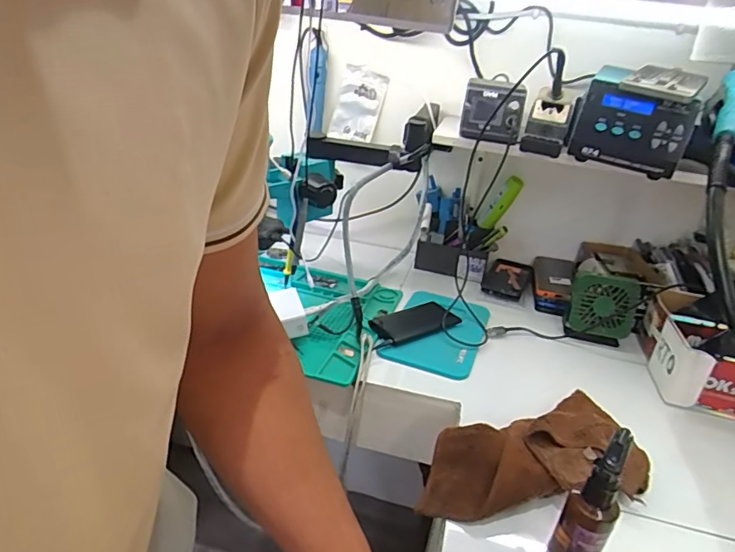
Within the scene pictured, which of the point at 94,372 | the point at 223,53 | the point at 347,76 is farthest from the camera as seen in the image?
the point at 347,76

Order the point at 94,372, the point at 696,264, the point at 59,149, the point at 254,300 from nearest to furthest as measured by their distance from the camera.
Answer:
the point at 59,149 → the point at 94,372 → the point at 254,300 → the point at 696,264

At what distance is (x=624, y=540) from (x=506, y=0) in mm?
761

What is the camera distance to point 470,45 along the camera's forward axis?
84.0cm

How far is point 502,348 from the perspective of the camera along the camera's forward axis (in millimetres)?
786

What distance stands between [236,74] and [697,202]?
76.2cm

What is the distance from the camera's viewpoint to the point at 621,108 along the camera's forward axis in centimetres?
64.6

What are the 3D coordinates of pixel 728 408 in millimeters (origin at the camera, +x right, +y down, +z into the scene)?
(472, 173, 650)

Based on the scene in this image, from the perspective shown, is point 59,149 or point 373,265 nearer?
point 59,149

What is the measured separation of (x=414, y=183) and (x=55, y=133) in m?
0.806

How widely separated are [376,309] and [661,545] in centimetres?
49.2

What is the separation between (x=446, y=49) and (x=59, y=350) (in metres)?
0.844

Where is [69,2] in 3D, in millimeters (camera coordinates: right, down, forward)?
(-87, -80, 153)

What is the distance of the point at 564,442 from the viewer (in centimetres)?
52.2

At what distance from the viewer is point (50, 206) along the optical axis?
0.156 m

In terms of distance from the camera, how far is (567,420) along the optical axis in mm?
559

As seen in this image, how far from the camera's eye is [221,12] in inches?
8.16

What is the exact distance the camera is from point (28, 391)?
17.0cm

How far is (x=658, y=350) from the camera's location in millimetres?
712

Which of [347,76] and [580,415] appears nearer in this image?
[580,415]

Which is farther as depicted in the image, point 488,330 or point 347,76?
point 347,76

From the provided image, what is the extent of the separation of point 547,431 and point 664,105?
0.419 meters

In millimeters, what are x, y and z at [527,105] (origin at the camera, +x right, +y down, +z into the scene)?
(228, -242, 721)
